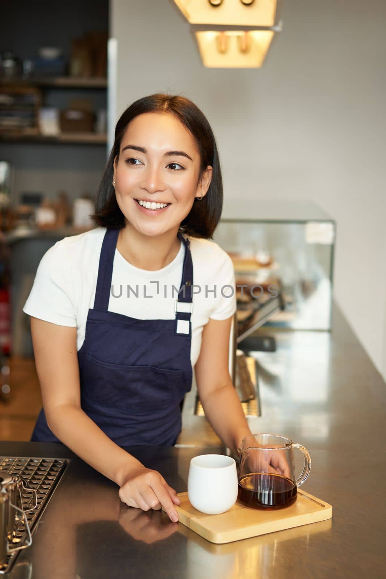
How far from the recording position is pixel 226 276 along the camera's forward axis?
148 centimetres

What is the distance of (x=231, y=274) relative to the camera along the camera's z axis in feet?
4.92

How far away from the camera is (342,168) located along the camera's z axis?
3.28 m

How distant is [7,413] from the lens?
386 cm

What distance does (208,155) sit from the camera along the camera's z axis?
4.53 ft

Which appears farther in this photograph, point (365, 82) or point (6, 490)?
point (365, 82)

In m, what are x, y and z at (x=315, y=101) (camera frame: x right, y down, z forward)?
(0.63, -0.97, 3.22)

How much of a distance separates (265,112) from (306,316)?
4.30 feet

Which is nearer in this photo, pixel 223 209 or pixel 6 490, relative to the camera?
pixel 6 490

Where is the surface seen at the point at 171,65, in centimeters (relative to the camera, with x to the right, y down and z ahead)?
(-11, -114, 320)

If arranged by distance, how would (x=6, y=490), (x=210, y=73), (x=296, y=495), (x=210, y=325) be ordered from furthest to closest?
1. (x=210, y=73)
2. (x=210, y=325)
3. (x=296, y=495)
4. (x=6, y=490)

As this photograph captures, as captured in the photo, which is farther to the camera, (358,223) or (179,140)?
(358,223)

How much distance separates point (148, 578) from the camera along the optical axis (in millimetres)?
791

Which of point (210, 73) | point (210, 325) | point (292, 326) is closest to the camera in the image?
point (210, 325)

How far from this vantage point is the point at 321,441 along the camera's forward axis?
136 centimetres

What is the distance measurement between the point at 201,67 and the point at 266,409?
2.18 metres

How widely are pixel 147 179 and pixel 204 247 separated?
0.32 meters

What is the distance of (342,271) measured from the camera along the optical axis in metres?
3.35

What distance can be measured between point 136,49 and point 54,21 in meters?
2.02

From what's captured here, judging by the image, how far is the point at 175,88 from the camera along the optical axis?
3154 millimetres

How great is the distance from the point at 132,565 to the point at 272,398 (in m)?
0.89

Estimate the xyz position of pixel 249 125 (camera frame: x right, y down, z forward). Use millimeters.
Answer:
(292, -847, 3248)

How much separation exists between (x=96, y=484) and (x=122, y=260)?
1.60ft
